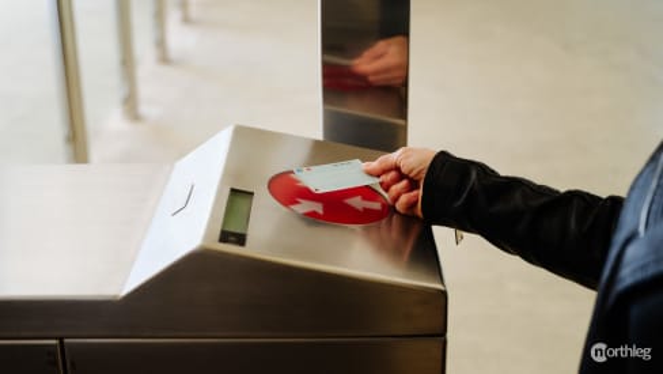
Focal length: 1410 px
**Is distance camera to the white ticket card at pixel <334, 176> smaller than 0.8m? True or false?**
False

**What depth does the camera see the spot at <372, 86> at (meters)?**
The spot at <372, 86> sits about 1.591m away.

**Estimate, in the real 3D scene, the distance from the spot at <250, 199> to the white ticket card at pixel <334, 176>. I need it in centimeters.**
I'd say 11.5cm.

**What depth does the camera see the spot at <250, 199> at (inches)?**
It's 52.8in away.

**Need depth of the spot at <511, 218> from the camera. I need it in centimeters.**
Depth: 133.2cm.

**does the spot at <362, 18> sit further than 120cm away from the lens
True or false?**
True

